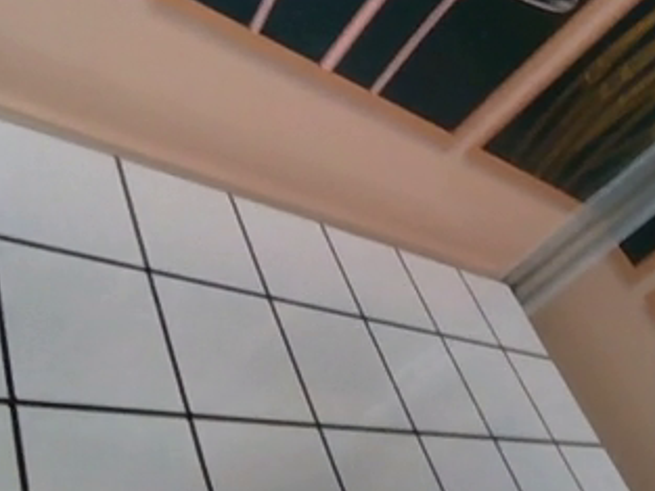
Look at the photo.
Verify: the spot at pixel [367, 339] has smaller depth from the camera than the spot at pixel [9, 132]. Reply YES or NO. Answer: NO
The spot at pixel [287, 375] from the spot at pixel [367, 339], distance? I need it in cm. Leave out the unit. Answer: 11.2
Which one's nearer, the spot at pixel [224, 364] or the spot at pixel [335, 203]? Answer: spot at pixel [224, 364]
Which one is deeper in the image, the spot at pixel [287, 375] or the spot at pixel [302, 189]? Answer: spot at pixel [302, 189]
